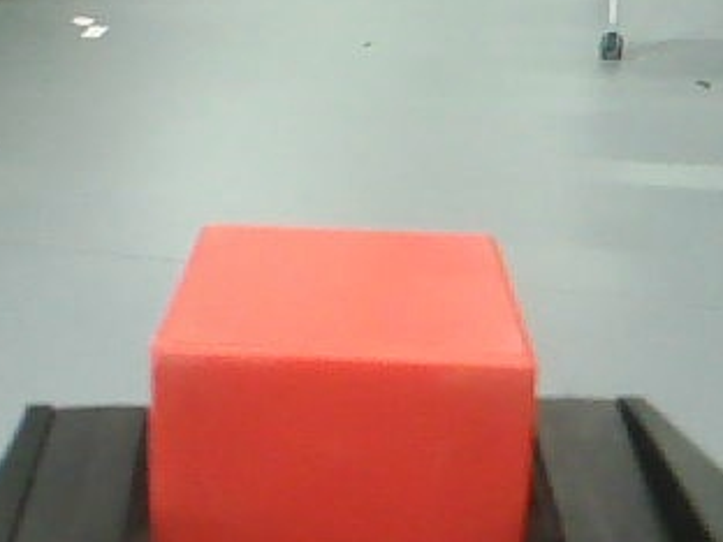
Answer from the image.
**Question:** Distance between the point at (497, 320) and the red block at (339, 464) please
Use metres. Answer in JSON.
**Answer:** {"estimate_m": 0.02}

**Question:** Say whether the point at (49, 223) is located less than 1.3 m from the camera that shot this. Answer in JSON.
**Answer:** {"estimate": false}

